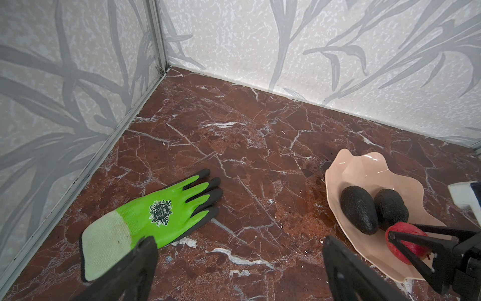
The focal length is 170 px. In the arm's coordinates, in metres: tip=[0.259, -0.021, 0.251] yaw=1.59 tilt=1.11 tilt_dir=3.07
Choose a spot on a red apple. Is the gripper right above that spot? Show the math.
Red apple: pixel (403, 227)
Where the gripper would land: (211, 271)
Gap right in the image ~ 0.319 m
Gap up in the image ~ 0.056 m
Image right, in the arm's axes = (cos(yaw), sin(yaw)) = (cos(1.59), sin(1.59)) = (-0.019, 1.000)
Image up, in the arm's axes = (-sin(yaw), cos(yaw)) = (-1.000, -0.019)
Move = gap right * image right + gap up * image up = 0.319 * (-0.019, 1.000) + 0.056 * (-1.000, -0.019) = (-0.062, 0.318) m
Goal = tip + move = (0.259, -0.021) + (-0.062, 0.318) = (0.197, 0.297) m
Distance to move = sqrt((-0.062)**2 + 0.318**2) = 0.324 m
Lined up (within 0.02 m)? 0.324 >= 0.02, so no
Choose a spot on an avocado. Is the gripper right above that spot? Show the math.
Avocado: pixel (358, 207)
Where the gripper would land: (211, 271)
Gap right in the image ~ 0.287 m
Gap up in the image ~ 0.101 m
Image right, in the arm's axes = (cos(yaw), sin(yaw)) = (cos(1.59), sin(1.59)) = (-0.019, 1.000)
Image up, in the arm's axes = (-sin(yaw), cos(yaw)) = (-1.000, -0.019)
Move = gap right * image right + gap up * image up = 0.287 * (-0.019, 1.000) + 0.101 * (-1.000, -0.019) = (-0.106, 0.285) m
Goal = tip + move = (0.259, -0.021) + (-0.106, 0.285) = (0.153, 0.264) m
Distance to move = sqrt((-0.106)**2 + 0.285**2) = 0.304 m
Lined up (within 0.02 m)? 0.304 >= 0.02, so no
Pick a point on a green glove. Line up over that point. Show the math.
Green glove: pixel (166, 214)
Where the gripper would land: (211, 271)
Gap right in the image ~ -0.091 m
Gap up in the image ~ 0.080 m
Image right, in the arm's axes = (cos(yaw), sin(yaw)) = (cos(1.59), sin(1.59)) = (-0.019, 1.000)
Image up, in the arm's axes = (-sin(yaw), cos(yaw)) = (-1.000, -0.019)
Move = gap right * image right + gap up * image up = -0.091 * (-0.019, 1.000) + 0.080 * (-1.000, -0.019) = (-0.078, -0.093) m
Goal = tip + move = (0.259, -0.021) + (-0.078, -0.093) = (0.181, -0.114) m
Distance to move = sqrt((-0.078)**2 + (-0.093)**2) = 0.121 m
Lined up to begin with (within 0.02 m)? 0.121 >= 0.02, so no
